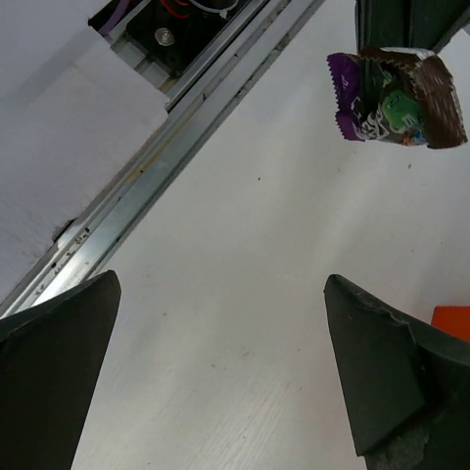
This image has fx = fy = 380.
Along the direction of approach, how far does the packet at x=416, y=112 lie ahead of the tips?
2.5 inches
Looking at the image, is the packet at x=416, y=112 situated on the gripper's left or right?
right
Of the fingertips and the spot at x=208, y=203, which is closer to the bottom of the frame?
the fingertips
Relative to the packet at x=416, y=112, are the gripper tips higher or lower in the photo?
lower
